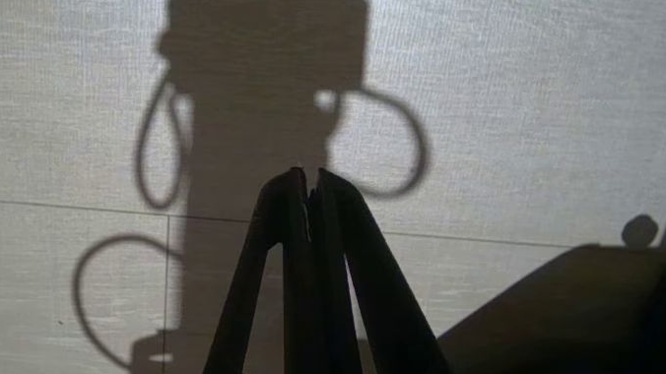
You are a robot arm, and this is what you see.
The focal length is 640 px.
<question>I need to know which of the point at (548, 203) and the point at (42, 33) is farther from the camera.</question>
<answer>The point at (548, 203).</answer>
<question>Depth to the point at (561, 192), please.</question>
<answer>18.9 inches.</answer>
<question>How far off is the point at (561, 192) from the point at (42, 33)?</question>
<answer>14.7 inches.</answer>
